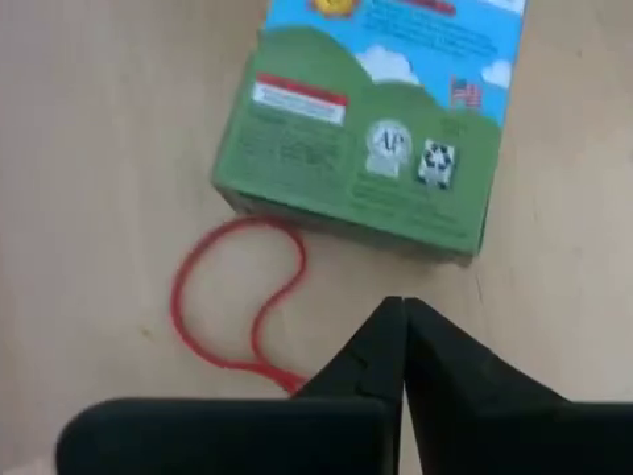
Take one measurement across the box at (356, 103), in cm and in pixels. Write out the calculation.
Actual span ≈ 7.2 cm
Endpoints: (241, 81), (500, 131)
Span in the image = √((500 - 241)² + (131 - 81)²) = 264 px
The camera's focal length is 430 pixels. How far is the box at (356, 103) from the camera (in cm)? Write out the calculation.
Distance from the camera = focal length × actual span / span in the image = 430 × 7.2 / 264 = 11.7 cm
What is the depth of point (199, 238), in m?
0.132
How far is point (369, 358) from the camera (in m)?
0.071
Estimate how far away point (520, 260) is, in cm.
14.4
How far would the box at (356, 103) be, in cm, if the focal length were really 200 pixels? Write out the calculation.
Distance from the camera = focal length × actual span / span in the image = 200 × 7.2 / 264 = 5.5 cm
